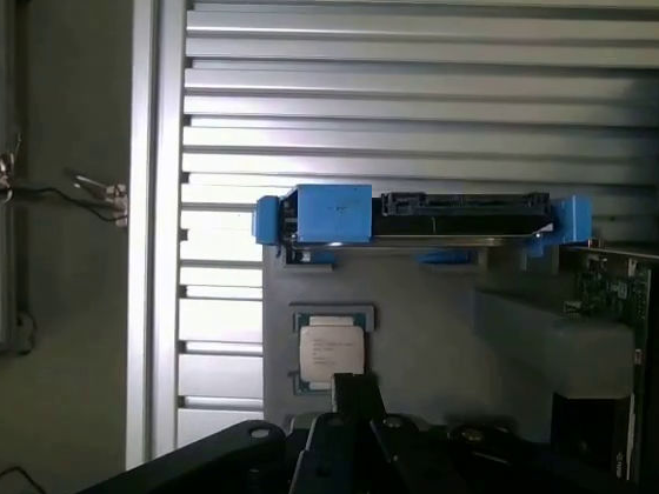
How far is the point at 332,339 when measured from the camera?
303 mm

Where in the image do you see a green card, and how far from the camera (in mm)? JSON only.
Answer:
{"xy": [610, 284], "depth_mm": 261}

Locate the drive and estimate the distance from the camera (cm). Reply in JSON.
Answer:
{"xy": [421, 218], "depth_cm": 16.9}

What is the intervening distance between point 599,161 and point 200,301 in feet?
0.965

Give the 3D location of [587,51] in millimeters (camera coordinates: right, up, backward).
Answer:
(177, 134, -324)

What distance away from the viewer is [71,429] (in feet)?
3.747

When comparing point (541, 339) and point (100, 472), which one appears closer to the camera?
point (541, 339)

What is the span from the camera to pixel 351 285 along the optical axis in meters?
0.316

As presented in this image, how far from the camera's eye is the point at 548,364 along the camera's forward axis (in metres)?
0.193

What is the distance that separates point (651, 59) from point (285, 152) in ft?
0.844

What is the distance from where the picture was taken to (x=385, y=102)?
1.062ft

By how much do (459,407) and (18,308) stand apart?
1203mm

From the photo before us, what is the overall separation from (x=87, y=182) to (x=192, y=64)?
0.904 m

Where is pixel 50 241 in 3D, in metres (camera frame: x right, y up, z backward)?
(-0.704, 0.013, -1.137)

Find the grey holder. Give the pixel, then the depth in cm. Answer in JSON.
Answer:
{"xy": [444, 360], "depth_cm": 31.7}

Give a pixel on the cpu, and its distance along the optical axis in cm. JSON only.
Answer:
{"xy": [331, 351], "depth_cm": 30.3}

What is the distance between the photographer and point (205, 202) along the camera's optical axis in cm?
32.4

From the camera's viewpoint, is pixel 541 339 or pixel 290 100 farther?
pixel 290 100

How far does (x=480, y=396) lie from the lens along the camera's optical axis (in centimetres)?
31.7

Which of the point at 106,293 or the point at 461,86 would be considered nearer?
the point at 461,86

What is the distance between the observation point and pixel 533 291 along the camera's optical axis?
315 mm
